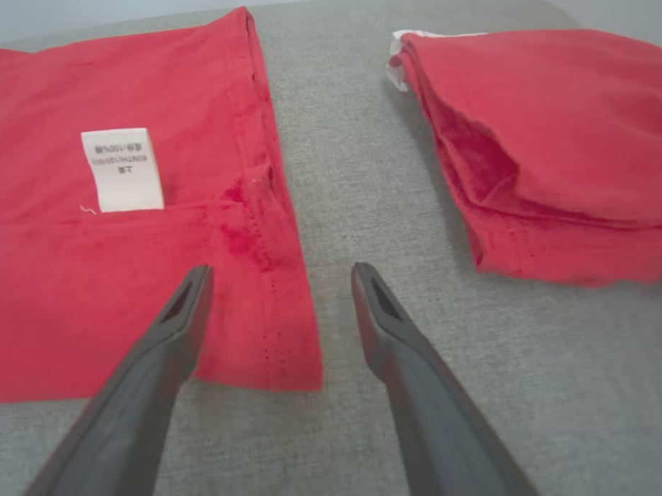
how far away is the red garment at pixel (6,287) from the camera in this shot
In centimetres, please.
About 14.0 centimetres.
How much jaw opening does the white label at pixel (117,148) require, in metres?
I'd estimate 0.026 metres.
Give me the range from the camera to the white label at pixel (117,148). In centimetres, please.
About 13.3 centimetres.
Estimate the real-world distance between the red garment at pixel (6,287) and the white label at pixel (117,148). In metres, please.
Straight line: 0.074 metres.
